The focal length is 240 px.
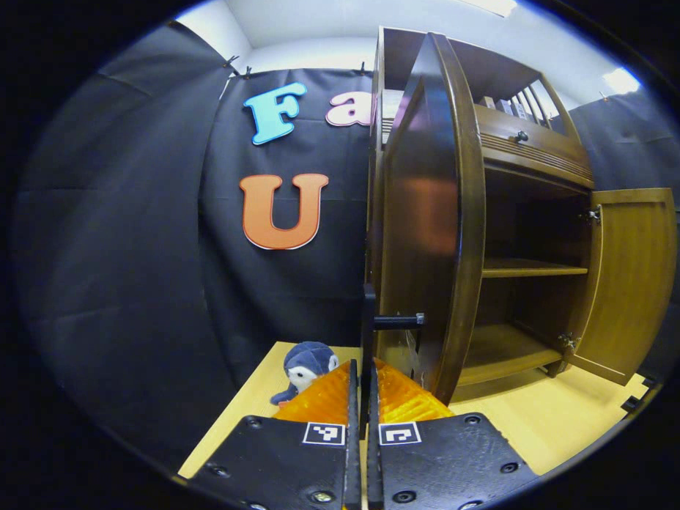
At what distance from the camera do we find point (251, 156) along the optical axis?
2.423 ft

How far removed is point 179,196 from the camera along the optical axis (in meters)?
0.56

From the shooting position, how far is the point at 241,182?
2.413 feet

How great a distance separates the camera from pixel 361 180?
2.544 feet

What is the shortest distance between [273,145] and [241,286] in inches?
23.01

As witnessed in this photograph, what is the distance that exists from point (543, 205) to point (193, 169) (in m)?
1.09

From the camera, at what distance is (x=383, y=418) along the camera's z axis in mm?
72

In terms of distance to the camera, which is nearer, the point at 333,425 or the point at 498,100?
the point at 333,425

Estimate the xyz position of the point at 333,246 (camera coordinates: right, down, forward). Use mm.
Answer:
(-24, -32, 787)

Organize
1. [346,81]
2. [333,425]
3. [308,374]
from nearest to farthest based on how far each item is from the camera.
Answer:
[333,425], [308,374], [346,81]

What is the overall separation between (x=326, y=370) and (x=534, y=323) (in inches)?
25.27

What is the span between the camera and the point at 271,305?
2.605ft

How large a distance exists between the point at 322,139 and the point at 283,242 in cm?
44.5

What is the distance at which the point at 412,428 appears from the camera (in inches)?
2.34

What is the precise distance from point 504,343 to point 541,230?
1.336ft

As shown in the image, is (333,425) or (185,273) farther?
(185,273)

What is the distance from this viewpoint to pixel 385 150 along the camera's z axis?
313 millimetres

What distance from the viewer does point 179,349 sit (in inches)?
21.20

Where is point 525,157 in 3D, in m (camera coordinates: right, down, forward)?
(0.340, -0.214, 0.299)

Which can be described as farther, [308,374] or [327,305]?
[327,305]

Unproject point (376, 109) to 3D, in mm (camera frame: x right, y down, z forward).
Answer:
(53, -278, 320)

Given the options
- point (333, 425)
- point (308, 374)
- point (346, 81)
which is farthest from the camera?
point (346, 81)

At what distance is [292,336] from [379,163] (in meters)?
0.74
